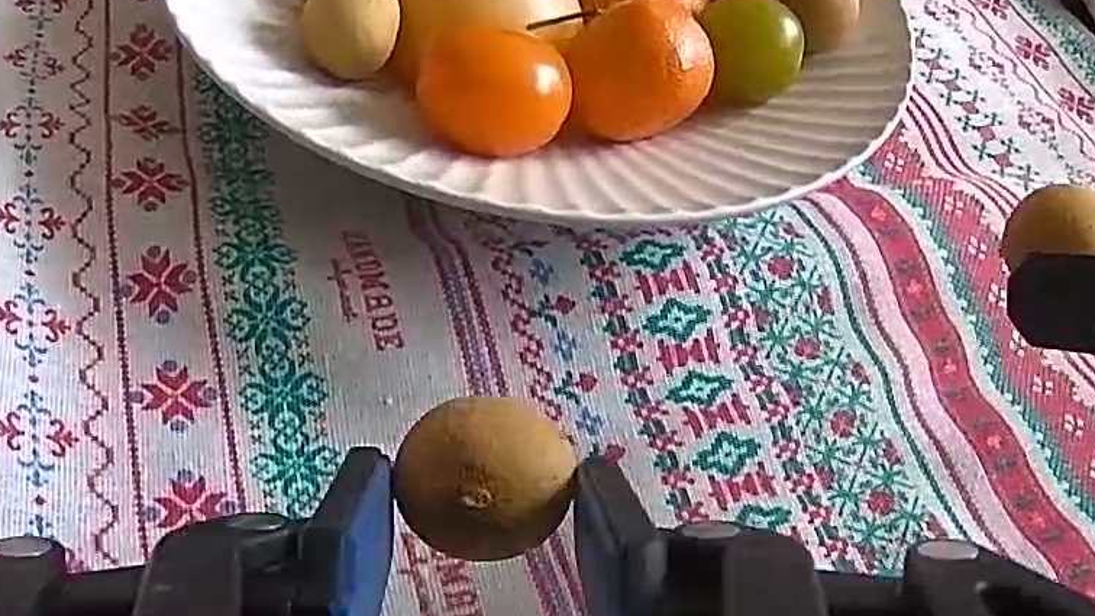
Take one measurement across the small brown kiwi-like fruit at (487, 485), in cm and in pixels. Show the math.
Actual size ≈ 2.4 cm
Edges: (487, 396), (487, 561)
Size in pixels = 561 - 396 = 165 px
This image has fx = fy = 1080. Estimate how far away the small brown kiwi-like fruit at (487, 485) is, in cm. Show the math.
Depth = focal length * actual size / size in pixels = 1080 * 2.4 / 165 = 15.7 cm
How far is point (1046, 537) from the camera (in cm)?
21.8
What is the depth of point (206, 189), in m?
0.26
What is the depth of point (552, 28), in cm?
26.3
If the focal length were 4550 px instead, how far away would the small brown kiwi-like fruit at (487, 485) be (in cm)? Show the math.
Depth = focal length * actual size / size in pixels = 4550 * 2.4 / 165 = 66.2 cm
